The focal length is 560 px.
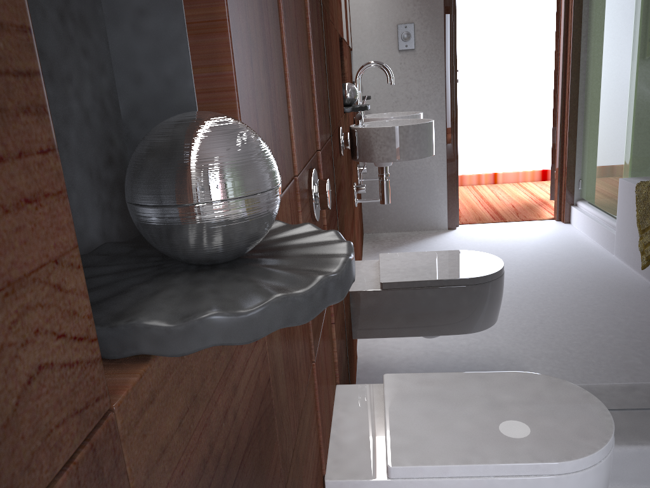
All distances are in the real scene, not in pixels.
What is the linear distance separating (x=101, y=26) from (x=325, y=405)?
79 cm

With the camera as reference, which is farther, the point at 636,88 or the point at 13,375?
the point at 636,88

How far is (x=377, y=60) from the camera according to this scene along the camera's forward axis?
1.39 meters

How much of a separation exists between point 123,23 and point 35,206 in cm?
37

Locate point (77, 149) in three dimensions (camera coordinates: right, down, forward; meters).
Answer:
(-0.20, -0.08, 0.46)

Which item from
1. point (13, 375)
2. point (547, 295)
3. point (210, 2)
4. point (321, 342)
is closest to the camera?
point (13, 375)

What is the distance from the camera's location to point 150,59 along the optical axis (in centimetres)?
53

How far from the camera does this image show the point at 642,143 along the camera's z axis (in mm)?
1391

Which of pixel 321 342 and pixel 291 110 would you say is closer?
pixel 291 110

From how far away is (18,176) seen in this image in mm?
199

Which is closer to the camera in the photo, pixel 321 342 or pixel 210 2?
pixel 210 2

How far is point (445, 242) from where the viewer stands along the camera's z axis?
59.2 inches

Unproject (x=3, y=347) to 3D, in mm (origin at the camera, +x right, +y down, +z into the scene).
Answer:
(-107, 34, 187)

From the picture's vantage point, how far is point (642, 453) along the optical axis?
1454mm

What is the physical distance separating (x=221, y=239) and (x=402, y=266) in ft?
3.99

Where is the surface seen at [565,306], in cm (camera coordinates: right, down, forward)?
(65, 17, 153)

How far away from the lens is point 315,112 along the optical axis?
1.15 metres

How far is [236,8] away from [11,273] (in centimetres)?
42

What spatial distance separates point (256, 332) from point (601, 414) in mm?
997

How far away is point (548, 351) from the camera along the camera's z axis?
1567 millimetres

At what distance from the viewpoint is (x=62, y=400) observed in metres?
0.22

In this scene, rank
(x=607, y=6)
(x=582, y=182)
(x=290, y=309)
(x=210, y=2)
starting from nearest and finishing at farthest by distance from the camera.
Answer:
(x=290, y=309) < (x=210, y=2) < (x=607, y=6) < (x=582, y=182)

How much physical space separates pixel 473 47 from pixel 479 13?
8 centimetres
